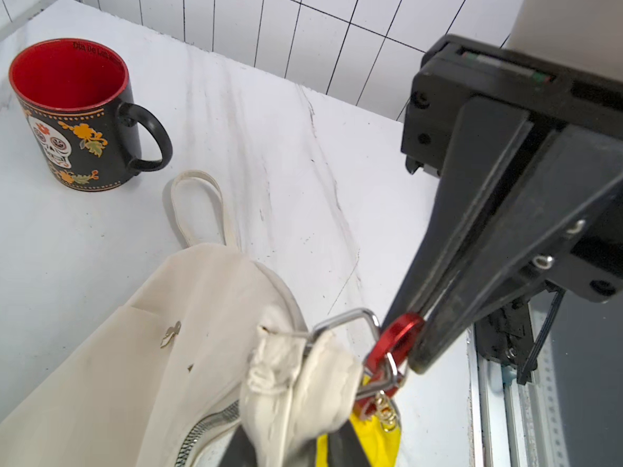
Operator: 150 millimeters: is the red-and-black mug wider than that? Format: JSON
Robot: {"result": false}
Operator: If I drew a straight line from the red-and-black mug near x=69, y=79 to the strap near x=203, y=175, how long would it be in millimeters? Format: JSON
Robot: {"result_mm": 167}
